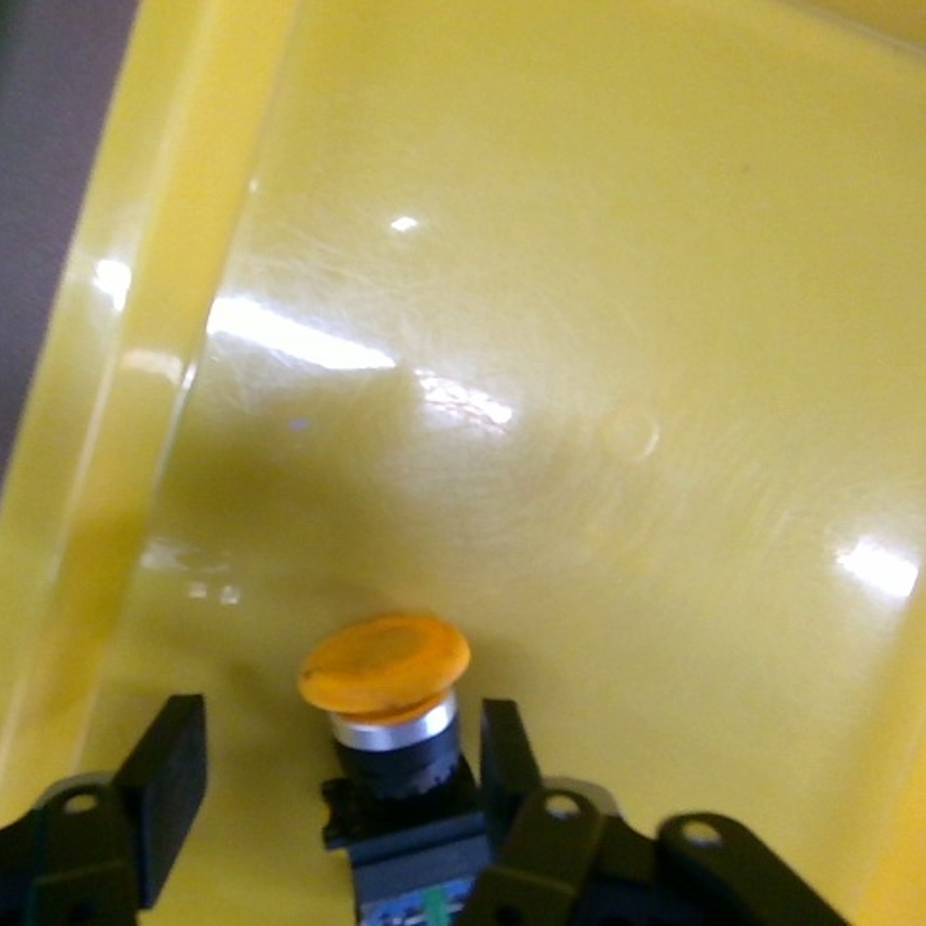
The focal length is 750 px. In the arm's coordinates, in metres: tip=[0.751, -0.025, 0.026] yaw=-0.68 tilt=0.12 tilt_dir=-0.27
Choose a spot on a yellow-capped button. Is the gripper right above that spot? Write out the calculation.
Yellow-capped button: pixel (381, 670)
Where the gripper would land: (347, 738)
Error right in the image ≈ 0.007 m
Error up in the image ≈ 0.016 m
Image right, in the arm's axes = (cos(yaw), sin(yaw)) = (cos(-0.68), sin(-0.68)) = (0.778, -0.629)
Image up, in the arm's axes = (-sin(yaw), cos(yaw)) = (0.629, 0.778)
Move = error right × image right + error up × image up = 0.007 × (0.778, -0.629) + 0.016 × (0.629, 0.778) = (0.016, 0.008) m
New position = tip + move = (0.751, -0.025) + (0.016, 0.008) = (0.767, -0.017) m
Length of the move = √(0.016² + 0.008²) = 0.018 m
Lined up (within 0.02 m)? 0.018 < 0.02, so yes
